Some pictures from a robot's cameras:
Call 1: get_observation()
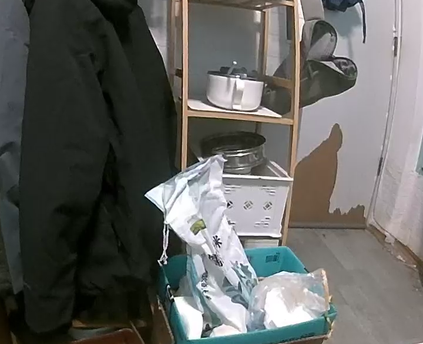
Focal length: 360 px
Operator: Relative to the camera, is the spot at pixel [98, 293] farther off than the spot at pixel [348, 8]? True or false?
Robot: False.
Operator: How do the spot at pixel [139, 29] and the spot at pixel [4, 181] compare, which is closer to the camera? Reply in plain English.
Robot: The spot at pixel [4, 181].
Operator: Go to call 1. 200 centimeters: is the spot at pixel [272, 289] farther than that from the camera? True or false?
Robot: False.
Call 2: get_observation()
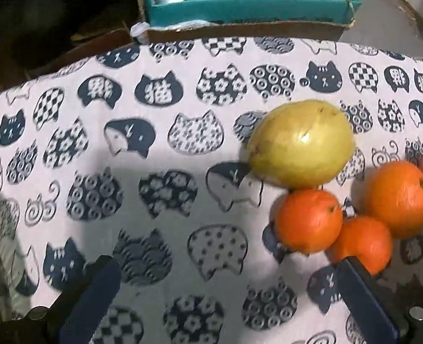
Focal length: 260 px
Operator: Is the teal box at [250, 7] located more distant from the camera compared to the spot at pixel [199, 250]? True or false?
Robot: True.
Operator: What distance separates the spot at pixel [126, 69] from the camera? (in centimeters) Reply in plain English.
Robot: 20.0 centimeters.
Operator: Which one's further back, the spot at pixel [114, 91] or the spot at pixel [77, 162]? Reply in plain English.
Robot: The spot at pixel [114, 91] is further away.
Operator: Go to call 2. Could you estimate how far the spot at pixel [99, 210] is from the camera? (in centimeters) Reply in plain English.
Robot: Its depth is about 15.4 centimeters.
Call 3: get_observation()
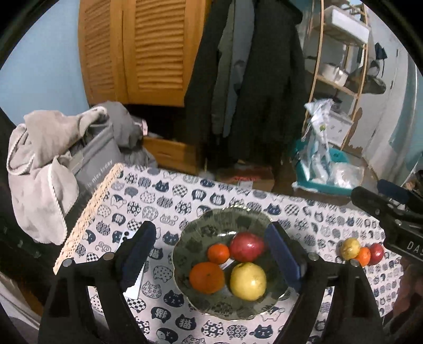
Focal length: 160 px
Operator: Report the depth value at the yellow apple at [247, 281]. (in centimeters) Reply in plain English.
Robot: Estimated at 23.4 centimeters.
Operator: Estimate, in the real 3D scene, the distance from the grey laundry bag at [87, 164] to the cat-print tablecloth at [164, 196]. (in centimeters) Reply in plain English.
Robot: ~24.6 centimeters
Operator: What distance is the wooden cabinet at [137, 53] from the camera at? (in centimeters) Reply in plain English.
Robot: Roughly 50.0 centimeters.
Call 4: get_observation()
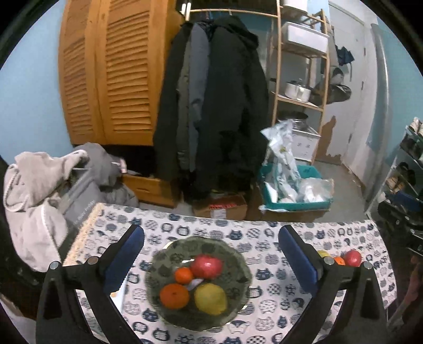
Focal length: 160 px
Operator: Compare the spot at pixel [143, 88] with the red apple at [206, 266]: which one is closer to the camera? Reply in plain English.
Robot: Closer: the red apple at [206, 266]
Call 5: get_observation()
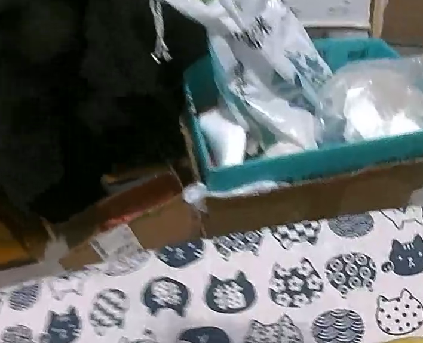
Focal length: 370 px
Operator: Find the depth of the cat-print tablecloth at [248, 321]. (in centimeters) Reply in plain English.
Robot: Estimated at 24.9 centimeters.
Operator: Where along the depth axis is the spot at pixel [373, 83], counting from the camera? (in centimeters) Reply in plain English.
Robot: 43.9 centimeters, roughly.
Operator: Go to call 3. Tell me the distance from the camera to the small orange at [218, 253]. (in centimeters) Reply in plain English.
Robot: 29.3 centimeters.
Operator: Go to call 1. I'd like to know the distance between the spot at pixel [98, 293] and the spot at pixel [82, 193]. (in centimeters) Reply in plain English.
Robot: Somewhere around 26.9 centimeters.
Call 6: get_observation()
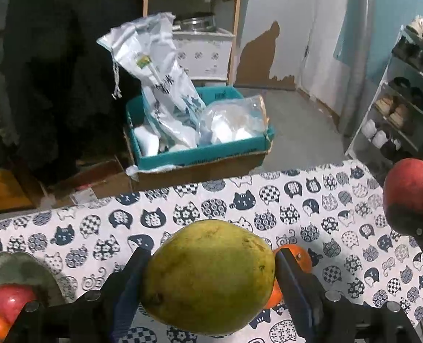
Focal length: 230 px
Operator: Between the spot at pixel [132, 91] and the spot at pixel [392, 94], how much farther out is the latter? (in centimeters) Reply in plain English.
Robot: Something like 25.7 centimeters.
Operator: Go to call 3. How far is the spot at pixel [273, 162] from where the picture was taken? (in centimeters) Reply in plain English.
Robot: The camera is 83.5 centimeters from the spot at pixel [273, 162].
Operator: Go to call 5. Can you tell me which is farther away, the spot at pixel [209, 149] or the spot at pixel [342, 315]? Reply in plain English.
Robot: The spot at pixel [209, 149], it's more distant.
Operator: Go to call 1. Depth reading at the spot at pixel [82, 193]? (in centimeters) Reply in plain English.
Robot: Maybe 58.7 centimeters.
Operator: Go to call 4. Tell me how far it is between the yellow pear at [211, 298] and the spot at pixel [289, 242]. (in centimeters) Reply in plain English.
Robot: ~26.5 centimeters
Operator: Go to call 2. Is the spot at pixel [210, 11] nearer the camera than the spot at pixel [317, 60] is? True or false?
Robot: False.
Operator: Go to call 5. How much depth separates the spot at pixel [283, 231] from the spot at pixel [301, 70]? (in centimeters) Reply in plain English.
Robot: Around 18.4 centimeters deeper.
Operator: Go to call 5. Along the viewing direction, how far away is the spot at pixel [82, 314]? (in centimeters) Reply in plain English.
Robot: It's roughly 27.4 centimeters from the lens.
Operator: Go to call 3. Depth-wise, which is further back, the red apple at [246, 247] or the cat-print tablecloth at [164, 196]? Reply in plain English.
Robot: The cat-print tablecloth, it's more distant.
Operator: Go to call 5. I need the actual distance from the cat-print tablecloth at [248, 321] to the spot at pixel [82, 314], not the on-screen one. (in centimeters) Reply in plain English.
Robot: 13.9 centimeters
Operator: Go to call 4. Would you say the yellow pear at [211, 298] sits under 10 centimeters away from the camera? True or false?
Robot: False.
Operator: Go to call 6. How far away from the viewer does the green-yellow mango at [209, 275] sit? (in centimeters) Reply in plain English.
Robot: I'd estimate 8.2 centimeters.
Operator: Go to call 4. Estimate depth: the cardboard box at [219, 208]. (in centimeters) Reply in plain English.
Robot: 84.0 centimeters, roughly.
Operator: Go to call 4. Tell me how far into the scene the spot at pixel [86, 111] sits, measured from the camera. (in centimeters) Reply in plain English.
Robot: About 64.8 centimeters from the camera.
